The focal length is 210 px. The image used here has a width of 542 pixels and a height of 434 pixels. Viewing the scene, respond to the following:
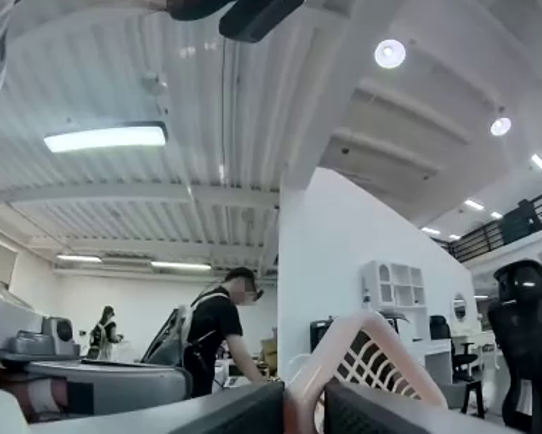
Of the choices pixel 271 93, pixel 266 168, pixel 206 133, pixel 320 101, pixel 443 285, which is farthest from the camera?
pixel 443 285

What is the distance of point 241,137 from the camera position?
1.975m

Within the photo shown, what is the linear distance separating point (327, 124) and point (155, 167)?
179.9 centimetres

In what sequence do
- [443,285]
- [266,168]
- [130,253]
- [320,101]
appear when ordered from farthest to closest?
[130,253], [443,285], [266,168], [320,101]

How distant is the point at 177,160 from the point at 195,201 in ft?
1.611

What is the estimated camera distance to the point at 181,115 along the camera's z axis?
177.0 centimetres

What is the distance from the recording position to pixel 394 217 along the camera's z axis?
330.1 cm

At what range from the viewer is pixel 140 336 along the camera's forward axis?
3.795 m

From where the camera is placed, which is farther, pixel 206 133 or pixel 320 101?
pixel 206 133

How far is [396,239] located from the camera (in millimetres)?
3053

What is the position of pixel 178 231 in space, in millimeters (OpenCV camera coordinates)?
(-1533, 189, 3537)

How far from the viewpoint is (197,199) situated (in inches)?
96.72

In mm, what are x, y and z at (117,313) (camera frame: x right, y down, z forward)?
(-3444, 1871, 3969)

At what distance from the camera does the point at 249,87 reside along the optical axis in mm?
1572

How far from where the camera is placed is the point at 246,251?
3.950m

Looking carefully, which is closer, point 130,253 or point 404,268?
point 404,268

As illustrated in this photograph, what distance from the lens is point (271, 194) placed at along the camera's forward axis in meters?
2.603

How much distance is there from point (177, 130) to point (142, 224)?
2049 millimetres

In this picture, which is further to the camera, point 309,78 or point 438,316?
point 438,316

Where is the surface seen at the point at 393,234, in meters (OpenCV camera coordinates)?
(1.934, 0.198, 3.098)

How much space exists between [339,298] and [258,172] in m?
1.753

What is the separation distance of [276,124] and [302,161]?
381 millimetres

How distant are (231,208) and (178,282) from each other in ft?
8.441
